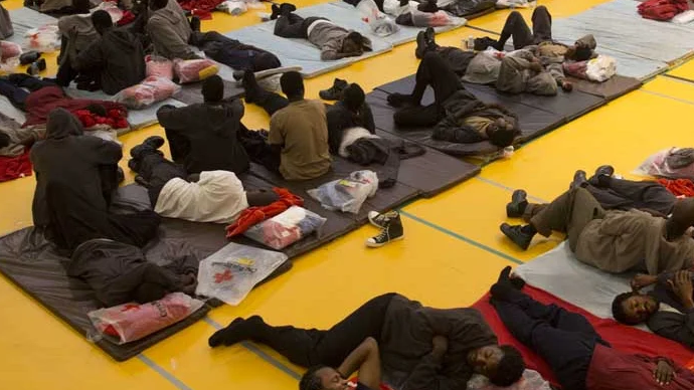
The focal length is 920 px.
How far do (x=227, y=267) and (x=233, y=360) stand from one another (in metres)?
1.07

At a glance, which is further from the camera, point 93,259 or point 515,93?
point 515,93

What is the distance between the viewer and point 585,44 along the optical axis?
12107 mm

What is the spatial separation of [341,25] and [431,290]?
278 inches

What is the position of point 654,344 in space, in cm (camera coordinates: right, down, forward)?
(231, 112, 681)

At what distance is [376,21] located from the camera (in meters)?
13.6

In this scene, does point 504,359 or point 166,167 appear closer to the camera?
point 504,359

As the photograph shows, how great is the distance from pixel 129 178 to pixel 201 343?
303 cm

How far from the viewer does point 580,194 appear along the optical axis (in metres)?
8.01

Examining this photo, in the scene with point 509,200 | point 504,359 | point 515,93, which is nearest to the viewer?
point 504,359

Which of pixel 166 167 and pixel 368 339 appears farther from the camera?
pixel 166 167

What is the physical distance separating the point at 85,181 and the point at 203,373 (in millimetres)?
2306

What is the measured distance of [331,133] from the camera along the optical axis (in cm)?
972

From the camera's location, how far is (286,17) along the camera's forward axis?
45.1 ft

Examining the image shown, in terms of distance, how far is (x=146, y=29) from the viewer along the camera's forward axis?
1258 centimetres

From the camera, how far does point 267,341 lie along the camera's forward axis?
7132 millimetres

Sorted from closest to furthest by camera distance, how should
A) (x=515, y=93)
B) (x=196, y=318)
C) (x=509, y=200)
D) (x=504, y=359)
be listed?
(x=504, y=359) < (x=196, y=318) < (x=509, y=200) < (x=515, y=93)

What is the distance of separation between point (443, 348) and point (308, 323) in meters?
1.40

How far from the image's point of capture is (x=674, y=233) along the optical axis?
7.35 m

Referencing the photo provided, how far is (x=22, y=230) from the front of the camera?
881cm

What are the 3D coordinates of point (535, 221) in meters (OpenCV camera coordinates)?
(1.72, 0.24, 8.28)

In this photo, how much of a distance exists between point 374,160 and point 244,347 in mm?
3040

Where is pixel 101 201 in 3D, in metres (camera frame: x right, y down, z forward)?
(-2.19, 0.05, 8.35)
